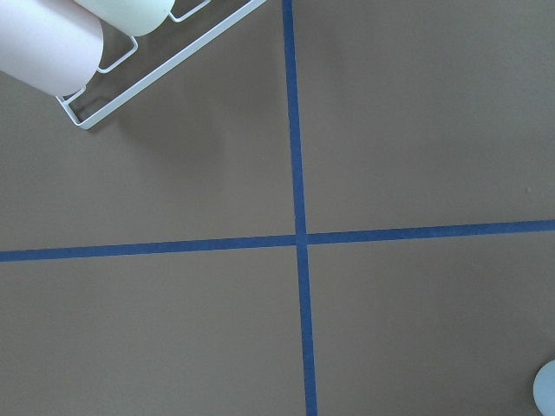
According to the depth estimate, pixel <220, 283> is 376 mm from the camera.
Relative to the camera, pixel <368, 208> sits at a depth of 371 mm.
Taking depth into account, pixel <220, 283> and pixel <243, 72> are 203 mm apart.
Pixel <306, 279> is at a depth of 370 mm.
